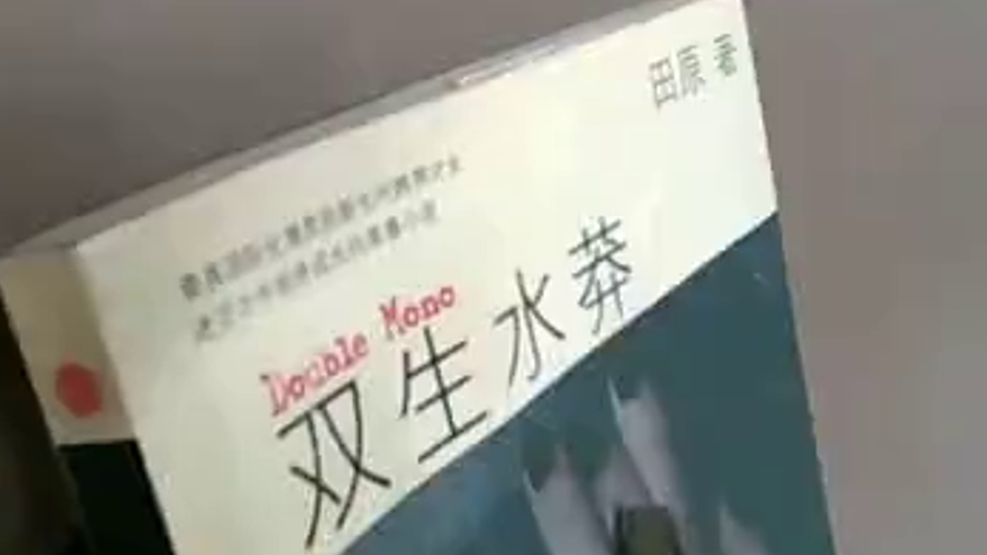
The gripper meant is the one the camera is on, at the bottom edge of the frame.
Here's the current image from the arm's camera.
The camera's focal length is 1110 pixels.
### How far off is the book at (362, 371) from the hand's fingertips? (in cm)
2.8

